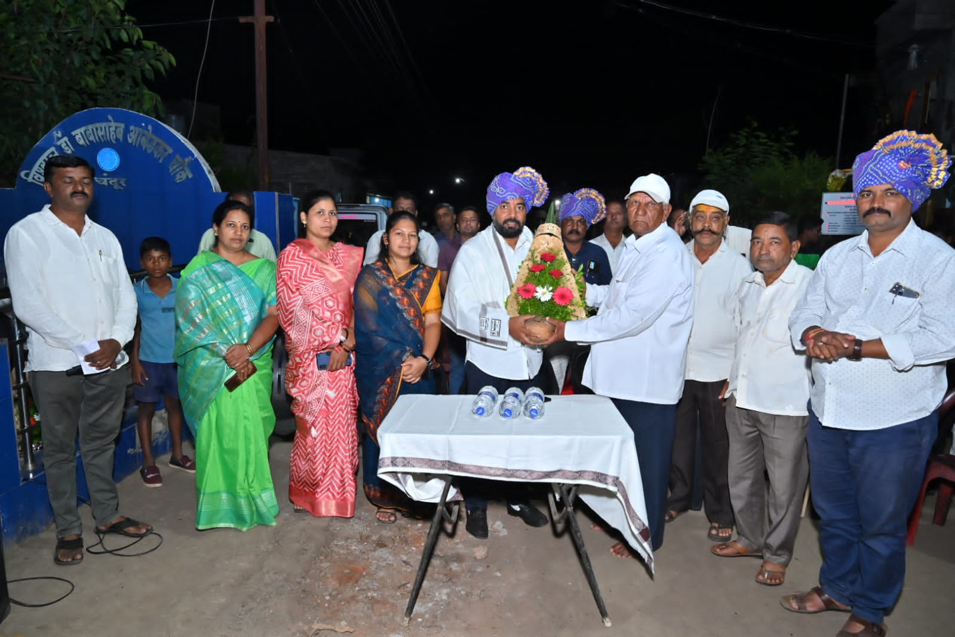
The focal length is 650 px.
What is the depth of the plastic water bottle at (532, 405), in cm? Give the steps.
Edge pixels: (535, 387), (533, 419)
Real size ≈ 15.4 cm
Size in the image = √((535 - 533)² + (419 - 387)²) = 32 px
Depth = focal length · real size / size in the image = 650 · 15.4 / 32 = 312.8 cm
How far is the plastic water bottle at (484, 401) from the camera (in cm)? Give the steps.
Edge pixels: (491, 386), (480, 416)
Real size ≈ 15.8 cm
Size in the image = √((491 - 480)² + (416 - 386)²) = 32 px
Depth = focal length · real size / size in the image = 650 · 15.8 / 32 = 320.9 cm
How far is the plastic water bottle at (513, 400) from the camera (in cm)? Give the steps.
Edge pixels: (512, 387), (511, 418)
Real size ≈ 14.6 cm
Size in the image = √((512 - 511)² + (418 - 387)²) = 31 px
Depth = focal length · real size / size in the image = 650 · 14.6 / 31 = 306.1 cm
